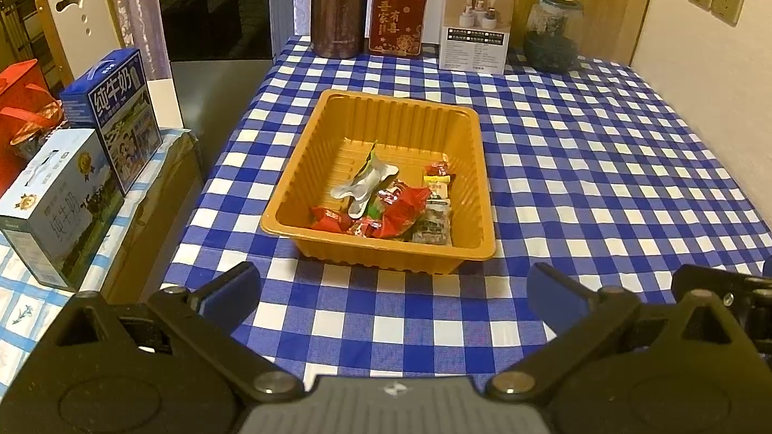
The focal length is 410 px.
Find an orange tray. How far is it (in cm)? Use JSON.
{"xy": [376, 108], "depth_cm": 56.1}
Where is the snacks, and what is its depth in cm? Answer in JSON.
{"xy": [392, 206], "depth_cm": 42.3}
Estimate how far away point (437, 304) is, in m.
0.38
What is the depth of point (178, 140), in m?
1.02
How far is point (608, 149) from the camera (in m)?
0.62
